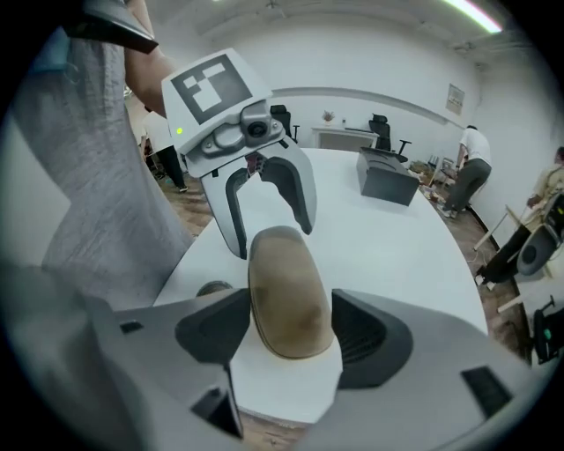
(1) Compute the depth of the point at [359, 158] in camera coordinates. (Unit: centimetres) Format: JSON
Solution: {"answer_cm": 41.7}
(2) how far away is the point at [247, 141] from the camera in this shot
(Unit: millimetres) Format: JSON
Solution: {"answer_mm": 119}
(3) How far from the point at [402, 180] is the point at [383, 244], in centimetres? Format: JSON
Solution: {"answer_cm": 18.2}
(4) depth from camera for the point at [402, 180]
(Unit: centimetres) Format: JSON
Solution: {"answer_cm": 25.8}
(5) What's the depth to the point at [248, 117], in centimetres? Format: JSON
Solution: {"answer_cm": 9.8}
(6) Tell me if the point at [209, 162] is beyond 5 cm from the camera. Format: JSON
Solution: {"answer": true}
